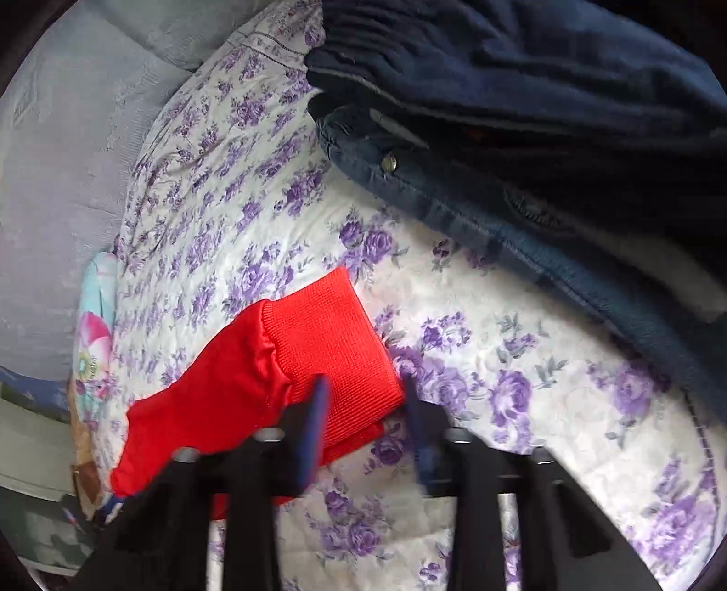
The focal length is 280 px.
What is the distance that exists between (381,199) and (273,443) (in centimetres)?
13.9

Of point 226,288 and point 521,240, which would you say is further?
point 226,288

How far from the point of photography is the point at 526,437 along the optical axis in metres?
0.086

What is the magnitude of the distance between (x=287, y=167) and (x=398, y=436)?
25.6 centimetres

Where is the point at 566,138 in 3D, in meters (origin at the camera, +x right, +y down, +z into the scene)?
(0.068, -0.054, 0.066)

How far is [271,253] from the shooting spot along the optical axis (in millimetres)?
220

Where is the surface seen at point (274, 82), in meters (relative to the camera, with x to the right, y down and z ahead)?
(-0.150, -0.365, 0.366)

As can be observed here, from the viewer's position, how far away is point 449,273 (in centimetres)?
13.3

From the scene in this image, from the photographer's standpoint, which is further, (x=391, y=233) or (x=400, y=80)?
(x=391, y=233)

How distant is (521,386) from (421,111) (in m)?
0.120

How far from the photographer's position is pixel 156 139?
43.1 centimetres

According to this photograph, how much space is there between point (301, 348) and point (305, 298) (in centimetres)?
2.7

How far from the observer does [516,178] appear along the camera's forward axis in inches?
3.55

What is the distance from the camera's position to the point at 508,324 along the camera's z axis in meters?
0.107

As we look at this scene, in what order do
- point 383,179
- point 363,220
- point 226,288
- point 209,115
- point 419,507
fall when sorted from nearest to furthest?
point 419,507 → point 383,179 → point 363,220 → point 226,288 → point 209,115

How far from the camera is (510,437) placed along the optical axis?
9.0cm

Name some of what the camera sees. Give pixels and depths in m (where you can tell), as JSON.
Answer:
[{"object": "ribbed red cuff", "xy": [336, 338], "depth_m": 0.130}, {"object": "pants", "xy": [235, 397]}]

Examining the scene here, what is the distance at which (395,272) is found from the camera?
15.0 cm
